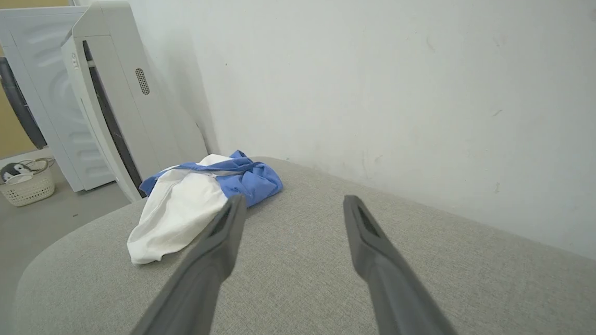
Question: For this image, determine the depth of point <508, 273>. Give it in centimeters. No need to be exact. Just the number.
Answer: 26

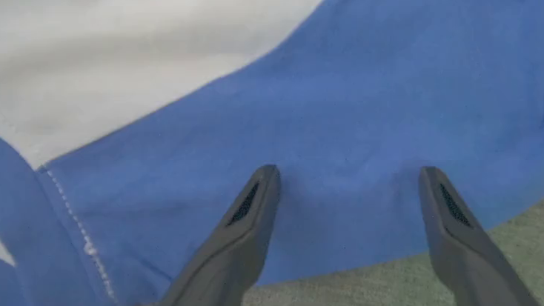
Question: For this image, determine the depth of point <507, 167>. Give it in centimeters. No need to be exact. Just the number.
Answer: 10

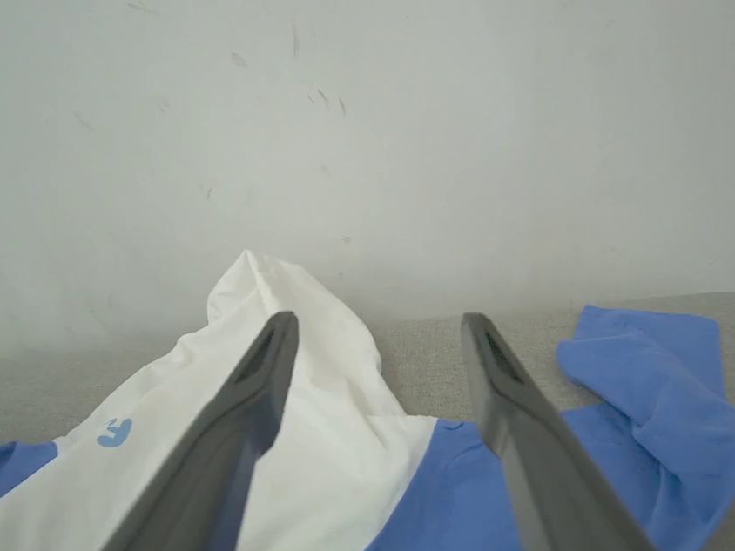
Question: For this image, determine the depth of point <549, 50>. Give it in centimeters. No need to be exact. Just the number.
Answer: 40

